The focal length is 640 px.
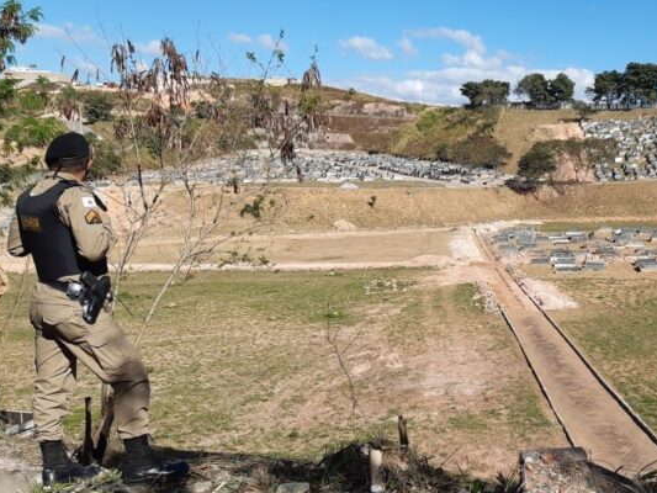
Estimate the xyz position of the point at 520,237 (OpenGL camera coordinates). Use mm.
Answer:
(10320, 495, -33912)

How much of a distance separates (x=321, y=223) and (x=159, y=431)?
29.1 meters

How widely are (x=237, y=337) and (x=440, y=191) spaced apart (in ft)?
90.4

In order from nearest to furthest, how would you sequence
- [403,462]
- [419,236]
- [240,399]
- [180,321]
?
[403,462], [240,399], [180,321], [419,236]

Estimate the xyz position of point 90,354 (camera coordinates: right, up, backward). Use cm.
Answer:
(-152, -69, -414)

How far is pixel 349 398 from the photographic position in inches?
525

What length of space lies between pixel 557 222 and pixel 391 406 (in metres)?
32.8

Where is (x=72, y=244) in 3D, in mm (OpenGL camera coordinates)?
(-1603, 11, -4074)

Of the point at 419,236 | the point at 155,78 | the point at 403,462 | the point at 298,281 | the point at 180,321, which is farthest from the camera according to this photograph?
the point at 419,236

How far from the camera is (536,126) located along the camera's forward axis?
67.7 m

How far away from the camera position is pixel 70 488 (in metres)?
4.26

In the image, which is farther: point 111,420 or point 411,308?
point 411,308

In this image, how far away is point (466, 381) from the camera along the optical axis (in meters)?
14.0

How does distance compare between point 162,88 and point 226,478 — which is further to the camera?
point 162,88

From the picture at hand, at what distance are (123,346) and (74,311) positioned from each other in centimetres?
39

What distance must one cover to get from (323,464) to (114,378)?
5.55 feet

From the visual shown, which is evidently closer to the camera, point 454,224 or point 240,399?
point 240,399

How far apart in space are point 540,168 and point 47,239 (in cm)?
4395

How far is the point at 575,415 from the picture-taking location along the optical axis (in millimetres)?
11841

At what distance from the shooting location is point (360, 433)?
449 inches

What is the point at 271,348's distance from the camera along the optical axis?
1745 cm

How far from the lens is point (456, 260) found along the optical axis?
2962 centimetres

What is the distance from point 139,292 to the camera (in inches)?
960
